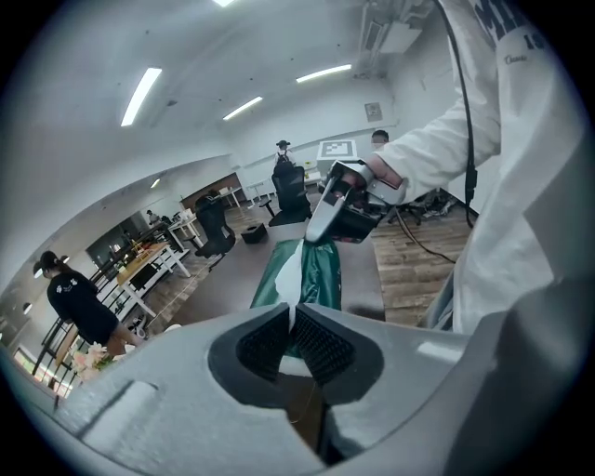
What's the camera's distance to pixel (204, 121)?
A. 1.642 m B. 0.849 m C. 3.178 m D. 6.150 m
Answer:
C
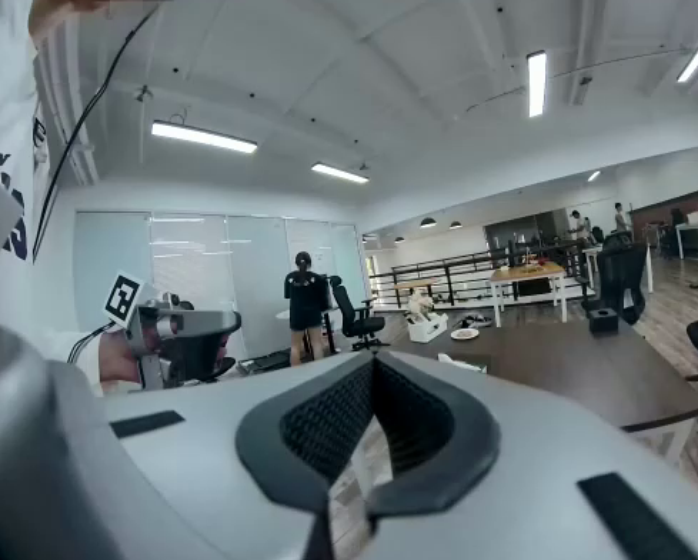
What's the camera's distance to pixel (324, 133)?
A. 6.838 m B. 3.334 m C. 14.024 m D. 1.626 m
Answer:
B
